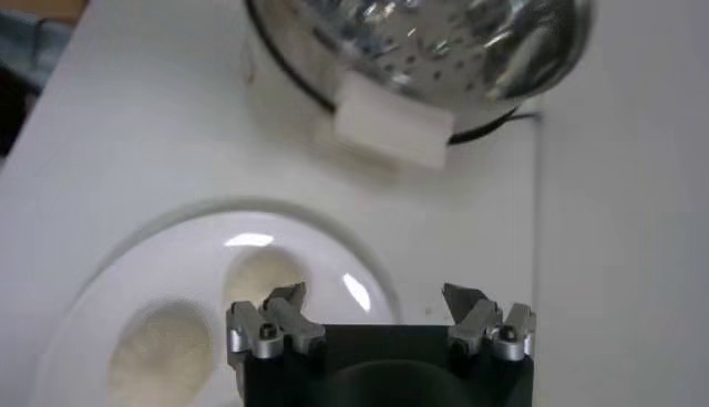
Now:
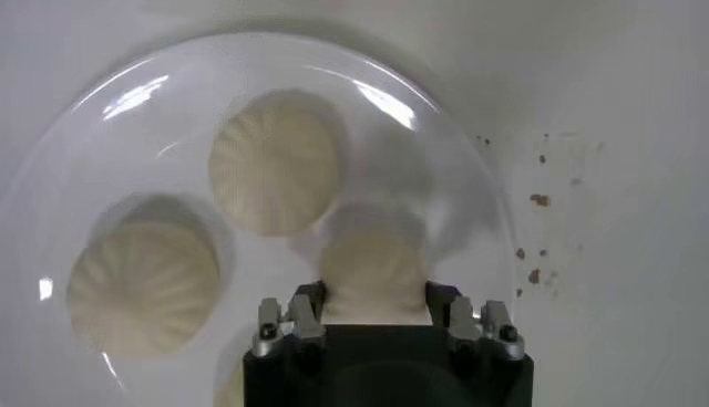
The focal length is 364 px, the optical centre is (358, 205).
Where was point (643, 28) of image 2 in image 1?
[514, 209]
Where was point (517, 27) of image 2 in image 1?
[443, 197]
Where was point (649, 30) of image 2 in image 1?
[518, 211]
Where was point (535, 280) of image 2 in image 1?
hidden
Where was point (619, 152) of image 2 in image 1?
[498, 281]
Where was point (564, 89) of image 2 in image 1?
[468, 237]
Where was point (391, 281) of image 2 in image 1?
hidden
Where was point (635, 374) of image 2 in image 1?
out of view
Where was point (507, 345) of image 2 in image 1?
on the gripper
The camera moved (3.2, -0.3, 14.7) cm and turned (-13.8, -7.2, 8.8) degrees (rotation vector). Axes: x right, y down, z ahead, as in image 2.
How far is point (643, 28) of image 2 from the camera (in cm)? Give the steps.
In image 1: (514, 209)
Lens distortion: small
Corrected for the turn = (514, 209) rotated by (13.8, 7.2, -8.8) degrees = (570, 87)
Shift in x = 570 - 643 = -73 px
Pixels from centre = 570 - 358 = 212 px
Depth = (focal length * move right - pixels from centre * move ahead) / shift = (364 * 3.2 - 212 * 14.7) / (-73) = (1164.8 - 3116.4) / (-73) = -1951.6 / (-73) = 26.7 cm
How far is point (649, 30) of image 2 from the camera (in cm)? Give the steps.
In image 1: (518, 211)
Lens distortion: small
Corrected for the turn = (518, 211) rotated by (13.8, 7.2, -8.8) degrees = (575, 88)
Shift in x = 575 - 649 = -74 px
Pixels from centre = 575 - 358 = 217 px
Depth = (focal length * move right - pixels from centre * move ahead) / shift = (364 * 3.2 - 217 * 14.7) / (-74) = (1164.8 - 3189.9) / (-74) = -2025.1 / (-74) = 27.4 cm
